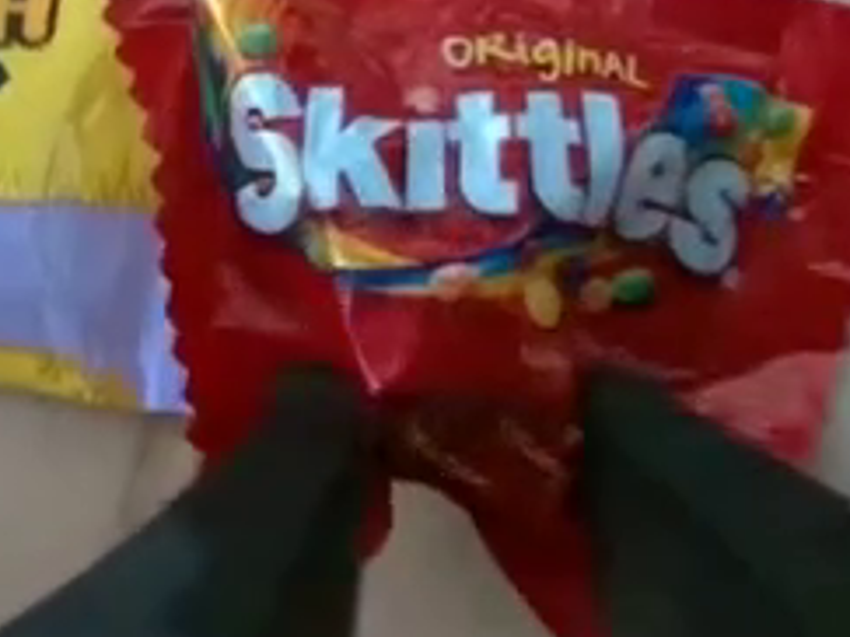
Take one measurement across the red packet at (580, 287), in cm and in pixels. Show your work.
True size ≈ 6.7 cm
Endpoints: (147, 135), (830, 376)
Apparent size = √((830 - 147)² + (376 - 135)²) = 724 px
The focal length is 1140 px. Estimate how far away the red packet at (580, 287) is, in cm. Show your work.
Depth = focal length × true size / apparent size = 1140 × 6.7 / 724 = 10.5 cm
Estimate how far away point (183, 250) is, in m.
0.11
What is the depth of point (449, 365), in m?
0.10
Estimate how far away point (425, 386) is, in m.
0.10
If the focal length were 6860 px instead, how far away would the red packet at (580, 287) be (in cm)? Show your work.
Depth = focal length × true size / apparent size = 6860 × 6.7 / 724 = 63.5 cm
